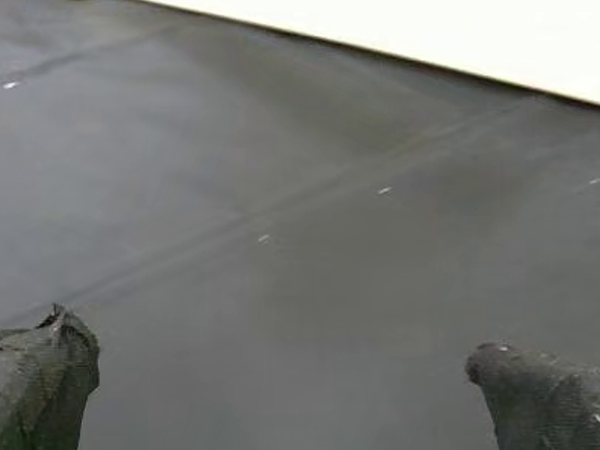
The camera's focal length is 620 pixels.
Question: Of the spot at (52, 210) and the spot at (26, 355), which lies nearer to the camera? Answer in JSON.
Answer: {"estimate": "spot at (26, 355)"}

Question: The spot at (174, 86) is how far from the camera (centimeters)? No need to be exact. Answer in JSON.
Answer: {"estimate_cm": 33}

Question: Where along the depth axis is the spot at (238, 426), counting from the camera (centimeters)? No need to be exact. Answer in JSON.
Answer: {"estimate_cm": 18}

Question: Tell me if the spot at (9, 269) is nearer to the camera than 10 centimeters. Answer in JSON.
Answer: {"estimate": false}

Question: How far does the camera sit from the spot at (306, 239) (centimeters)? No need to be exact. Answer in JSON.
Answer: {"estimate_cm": 24}

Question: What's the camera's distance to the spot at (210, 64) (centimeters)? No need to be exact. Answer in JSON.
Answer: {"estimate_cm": 35}

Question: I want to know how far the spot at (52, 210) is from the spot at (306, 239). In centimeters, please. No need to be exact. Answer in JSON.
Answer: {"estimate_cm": 11}

